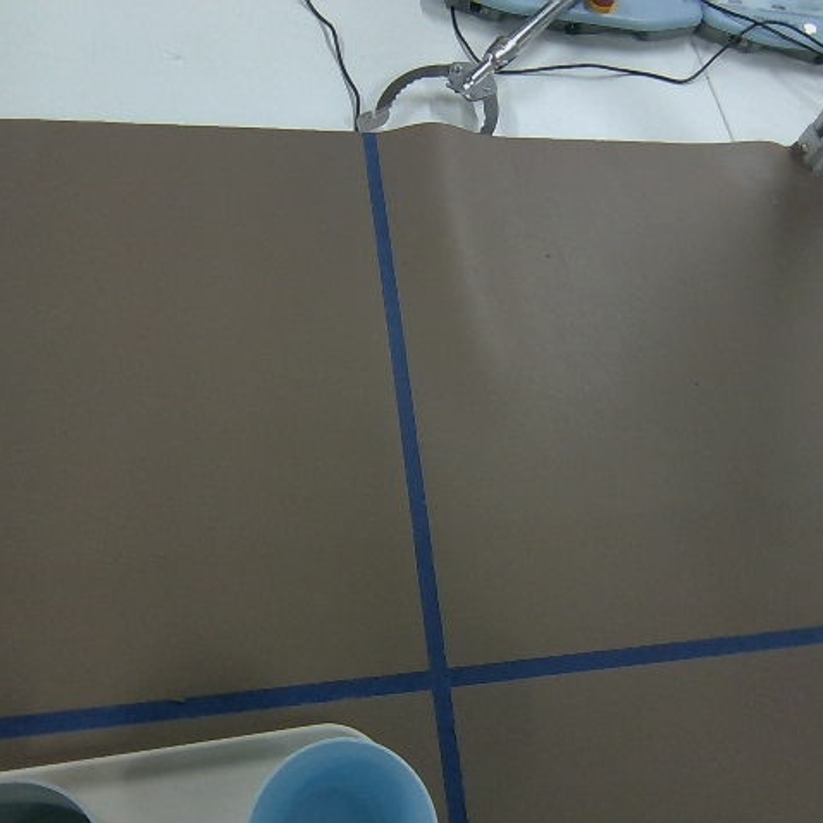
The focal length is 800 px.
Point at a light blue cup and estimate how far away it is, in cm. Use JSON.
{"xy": [341, 782], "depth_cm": 36.8}
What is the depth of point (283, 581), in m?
0.439
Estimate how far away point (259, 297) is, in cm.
52.0
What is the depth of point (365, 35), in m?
0.810
